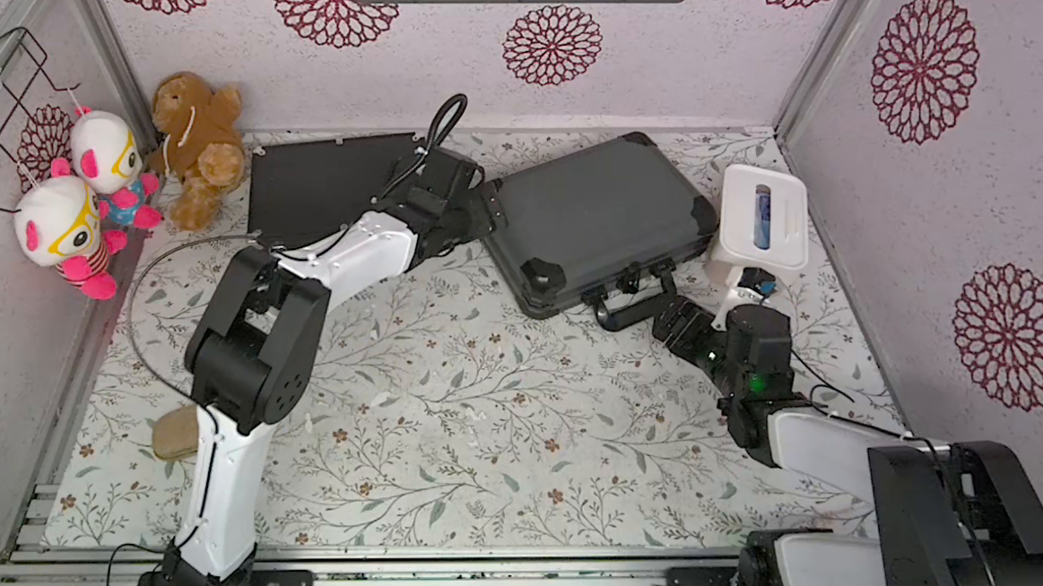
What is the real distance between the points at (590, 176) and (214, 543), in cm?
71.9
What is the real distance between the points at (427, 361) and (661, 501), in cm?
34.9
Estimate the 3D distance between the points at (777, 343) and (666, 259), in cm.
31.4
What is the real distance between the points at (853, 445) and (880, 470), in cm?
6.7
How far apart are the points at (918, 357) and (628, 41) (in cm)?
64.3
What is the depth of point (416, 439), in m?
0.88
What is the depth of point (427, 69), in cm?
118.3
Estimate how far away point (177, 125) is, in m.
1.12
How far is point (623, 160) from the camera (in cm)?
107.5
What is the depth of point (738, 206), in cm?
103.7
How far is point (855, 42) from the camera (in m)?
1.09
